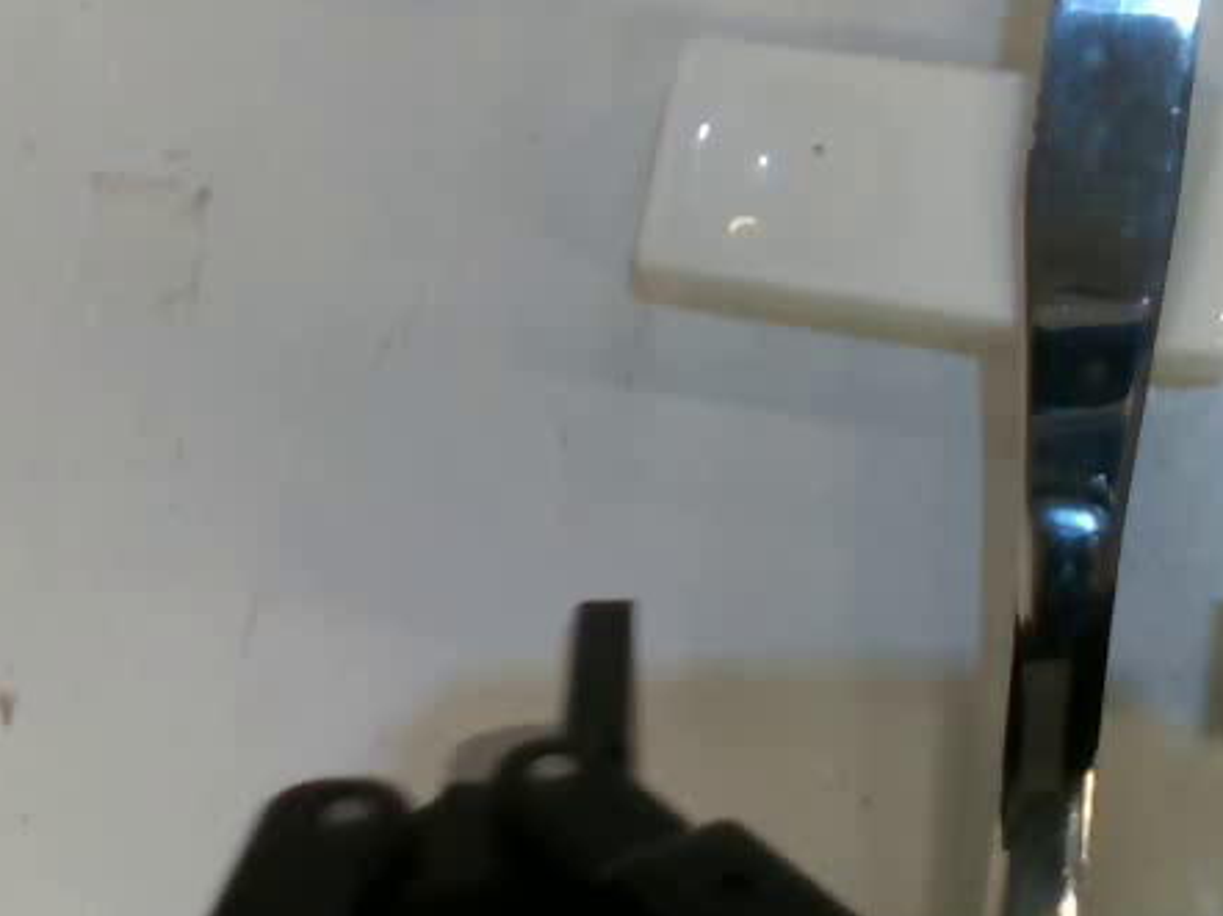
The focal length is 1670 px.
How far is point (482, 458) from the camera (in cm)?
22.4
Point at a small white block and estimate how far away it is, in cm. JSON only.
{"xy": [834, 192], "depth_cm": 20.2}
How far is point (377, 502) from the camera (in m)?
0.227
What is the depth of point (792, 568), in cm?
21.3
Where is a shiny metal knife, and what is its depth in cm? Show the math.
Pixel: (1122, 45)
Endpoints: (1028, 305), (1154, 322)
Size in pixels = sqrt((1154 - 1028)^2 + (322 - 305)^2) = 127 px
True size ≈ 1.4 cm
Depth = focal length * true size / size in pixels = 1670 * 1.4 / 127 = 18.4 cm
